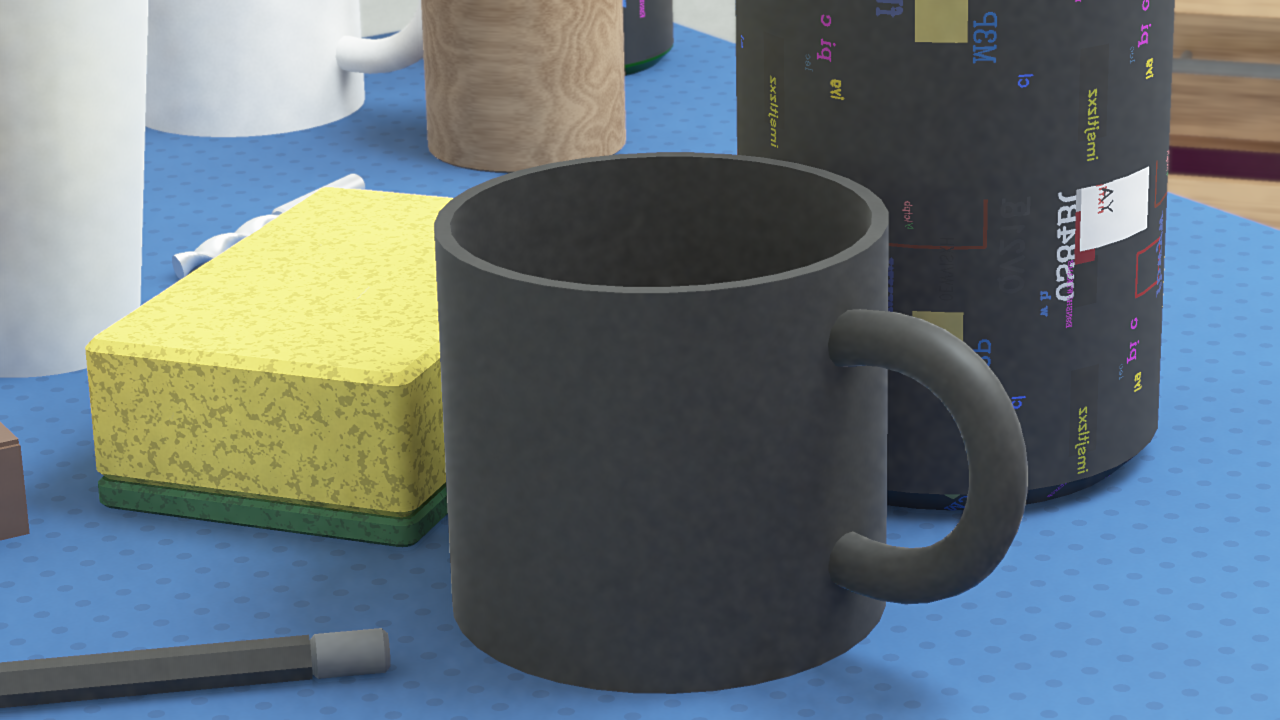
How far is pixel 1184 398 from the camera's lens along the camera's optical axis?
2.172ft

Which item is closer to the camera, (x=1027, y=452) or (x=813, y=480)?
(x=813, y=480)

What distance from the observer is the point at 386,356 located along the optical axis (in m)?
0.593

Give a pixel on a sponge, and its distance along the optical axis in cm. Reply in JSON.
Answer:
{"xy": [286, 379], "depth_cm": 59.2}

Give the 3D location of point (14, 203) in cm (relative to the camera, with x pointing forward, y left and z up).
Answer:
(67.2, 13.9, 3.5)

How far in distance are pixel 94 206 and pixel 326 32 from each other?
8.04 inches

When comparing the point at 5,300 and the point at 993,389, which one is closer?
the point at 993,389

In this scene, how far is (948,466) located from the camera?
0.598 metres

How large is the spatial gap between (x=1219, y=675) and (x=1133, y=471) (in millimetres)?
94

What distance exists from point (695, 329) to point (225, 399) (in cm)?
12.7

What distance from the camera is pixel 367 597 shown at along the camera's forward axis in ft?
1.888

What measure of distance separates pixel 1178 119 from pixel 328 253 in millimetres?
1661

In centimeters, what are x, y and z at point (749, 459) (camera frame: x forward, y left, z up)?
(52.2, -1.9, -1.7)

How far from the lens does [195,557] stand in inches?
23.41

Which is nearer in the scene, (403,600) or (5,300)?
(403,600)

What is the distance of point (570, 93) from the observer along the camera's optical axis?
825 millimetres

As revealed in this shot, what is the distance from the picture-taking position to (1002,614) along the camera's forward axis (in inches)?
22.12

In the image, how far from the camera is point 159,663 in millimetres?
536
